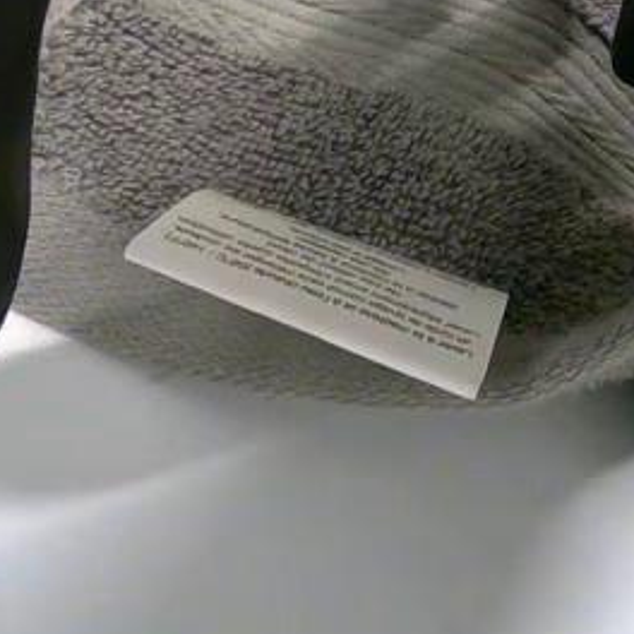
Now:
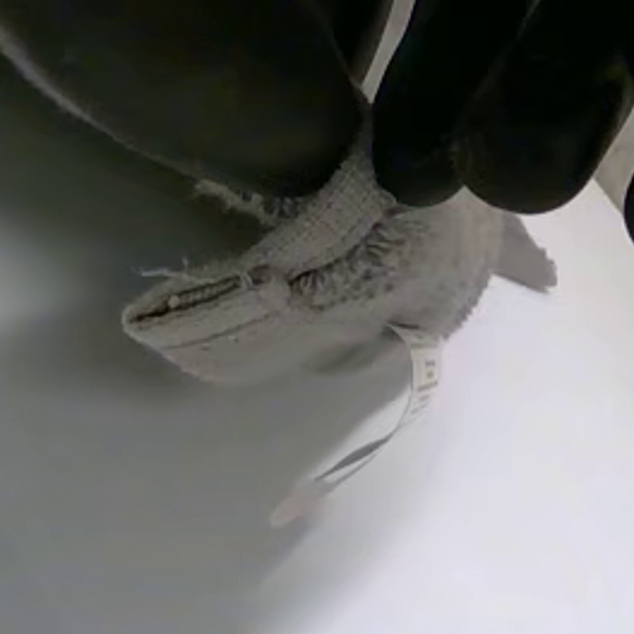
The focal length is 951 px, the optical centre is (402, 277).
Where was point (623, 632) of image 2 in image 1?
out of view
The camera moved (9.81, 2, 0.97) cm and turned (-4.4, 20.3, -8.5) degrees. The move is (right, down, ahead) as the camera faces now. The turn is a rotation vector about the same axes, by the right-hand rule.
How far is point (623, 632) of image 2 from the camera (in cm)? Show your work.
Match in image 1: out of view, so can't triangulate
Depth by eye ≈ 31.1 cm
